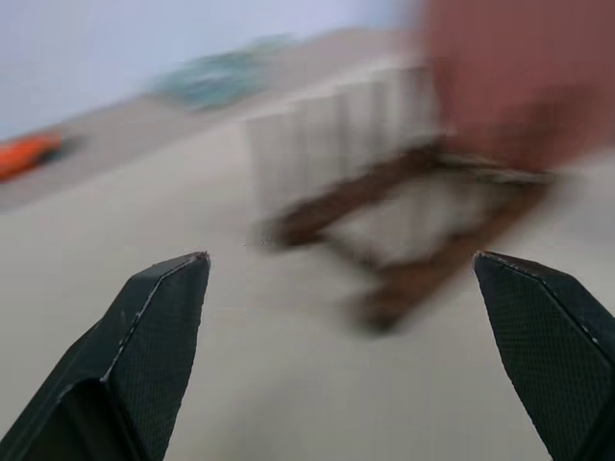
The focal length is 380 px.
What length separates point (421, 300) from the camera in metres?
0.207

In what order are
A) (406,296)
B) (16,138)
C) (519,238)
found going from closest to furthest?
(406,296) → (519,238) → (16,138)

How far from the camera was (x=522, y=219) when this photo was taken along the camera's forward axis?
26.9cm

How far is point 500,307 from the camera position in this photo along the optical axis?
0.090 metres

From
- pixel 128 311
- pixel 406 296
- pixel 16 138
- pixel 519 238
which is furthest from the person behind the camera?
pixel 16 138

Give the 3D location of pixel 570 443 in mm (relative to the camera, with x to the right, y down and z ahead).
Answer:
(46, 36, 65)

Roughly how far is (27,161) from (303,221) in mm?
368

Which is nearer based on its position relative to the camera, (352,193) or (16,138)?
(352,193)

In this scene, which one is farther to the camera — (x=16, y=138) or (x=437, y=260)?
(x=16, y=138)

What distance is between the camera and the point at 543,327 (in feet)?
0.238

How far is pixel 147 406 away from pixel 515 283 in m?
0.078

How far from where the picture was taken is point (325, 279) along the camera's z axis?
251 mm

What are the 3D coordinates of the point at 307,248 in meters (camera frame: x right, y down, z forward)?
(-0.001, 0.010, 0.276)

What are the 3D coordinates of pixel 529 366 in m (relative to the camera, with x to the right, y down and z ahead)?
(0.045, 0.027, 0.077)

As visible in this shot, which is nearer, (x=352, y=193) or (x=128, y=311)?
(x=128, y=311)

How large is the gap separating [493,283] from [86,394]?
88 mm

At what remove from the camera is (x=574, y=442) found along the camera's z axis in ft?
0.211

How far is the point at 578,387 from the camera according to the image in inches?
2.50

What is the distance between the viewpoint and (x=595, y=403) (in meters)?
0.060

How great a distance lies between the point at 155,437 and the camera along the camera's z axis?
67 millimetres

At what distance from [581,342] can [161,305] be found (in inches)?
2.92

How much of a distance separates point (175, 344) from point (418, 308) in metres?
0.174
